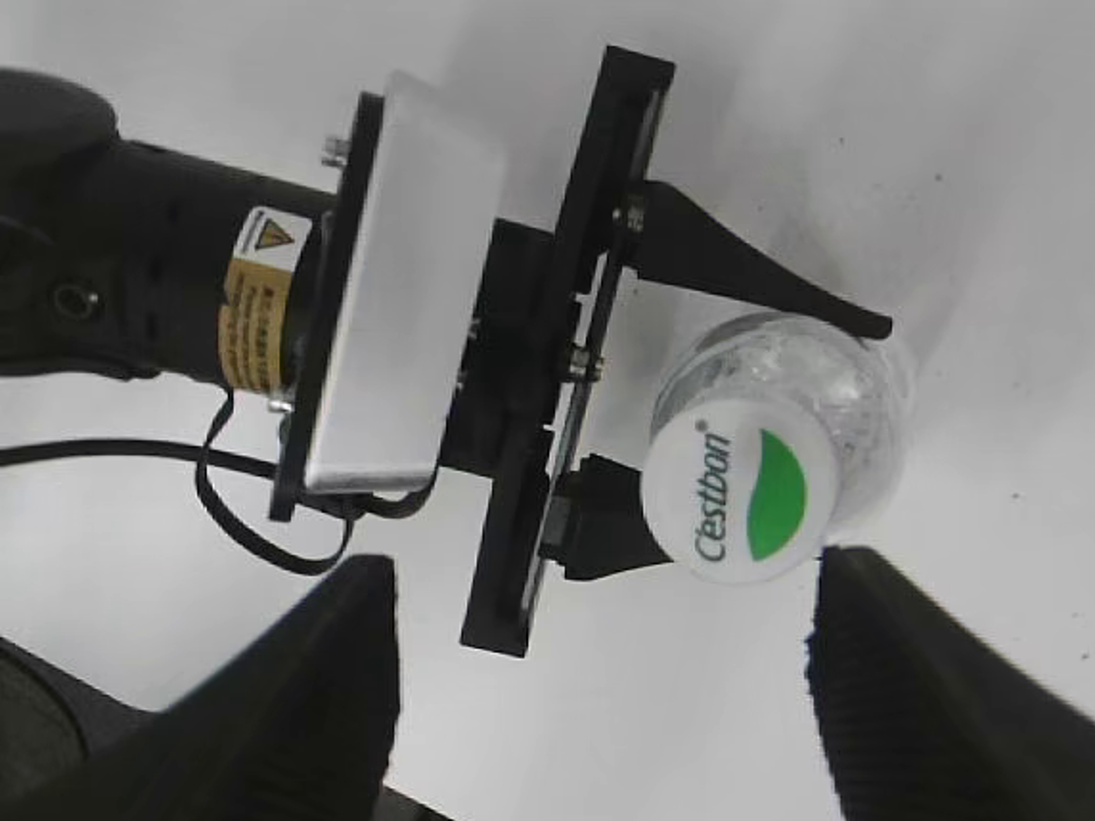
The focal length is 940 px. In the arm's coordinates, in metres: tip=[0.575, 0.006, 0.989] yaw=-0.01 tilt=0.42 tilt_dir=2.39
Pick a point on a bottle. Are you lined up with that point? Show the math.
Bottle: at (776, 421)
Going straight down, the gripper lands at: (666, 553)
Gap right in the image ~ 0.017 m
Gap up in the image ~ 0.021 m
Image right, in the arm's axes = (cos(yaw), sin(yaw)) = (cos(-0.01), sin(-0.01)) = (1.000, -0.010)
Image up, in the arm's axes = (-sin(yaw), cos(yaw)) = (0.010, 1.000)
Move = gap right * image right + gap up * image up = 0.017 * (1.000, -0.010) + 0.021 * (0.010, 1.000) = (0.017, 0.021) m
Target = tip + move = (0.575, 0.006) + (0.017, 0.021) = (0.592, 0.027) m
Length of the move = sqrt(0.017**2 + 0.021**2) = 0.027 m
Lined up (within 0.02 m)? 0.027 >= 0.02, so no
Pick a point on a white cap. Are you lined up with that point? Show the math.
White cap: at (741, 477)
Going straight down, the gripper lands at: (666, 553)
Gap right in the image ~ 0.012 m
Gap up in the image ~ 0.013 m
Image right, in the arm's axes = (cos(yaw), sin(yaw)) = (cos(-0.01), sin(-0.01)) = (1.000, -0.010)
Image up, in the arm's axes = (-sin(yaw), cos(yaw)) = (0.010, 1.000)
Move = gap right * image right + gap up * image up = 0.012 * (1.000, -0.010) + 0.013 * (0.010, 1.000) = (0.012, 0.013) m
Target = tip + move = (0.575, 0.006) + (0.012, 0.013) = (0.587, 0.019) m
Length of the move = sqrt(0.012**2 + 0.013**2) = 0.018 m
Lined up (within 0.02 m)? 0.018 < 0.02, so yes
